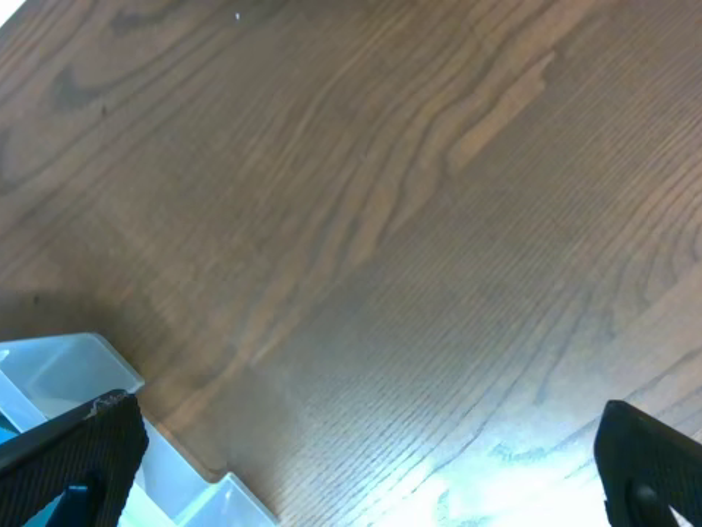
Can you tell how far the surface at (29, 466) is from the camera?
7.2 cm
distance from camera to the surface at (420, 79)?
37.2 cm
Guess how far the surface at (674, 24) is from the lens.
35.1 cm
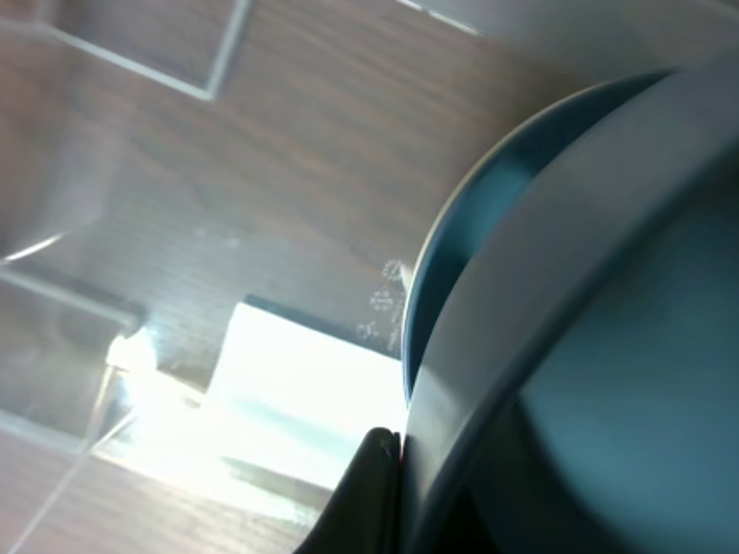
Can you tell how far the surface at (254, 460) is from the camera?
26.6 cm
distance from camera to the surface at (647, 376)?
12.4 cm
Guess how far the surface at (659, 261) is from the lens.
11.6 cm
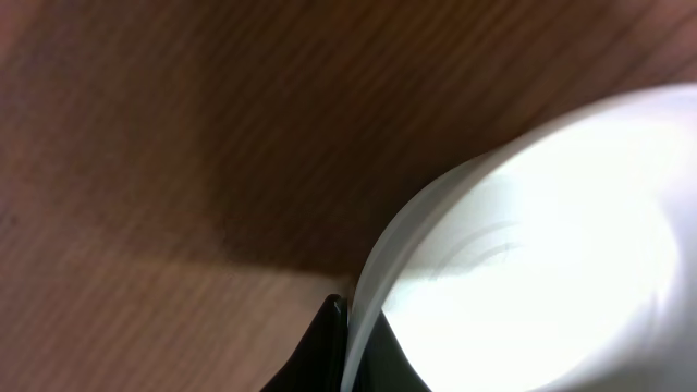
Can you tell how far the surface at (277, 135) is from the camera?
10.4 cm
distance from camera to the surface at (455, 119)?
10.0 cm
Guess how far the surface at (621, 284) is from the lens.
10.7 cm
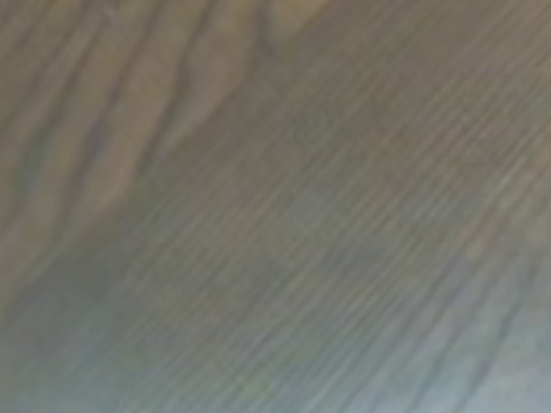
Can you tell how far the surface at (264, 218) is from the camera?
38.2 cm
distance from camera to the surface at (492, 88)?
39.2 cm
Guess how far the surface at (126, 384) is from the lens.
37.8 cm
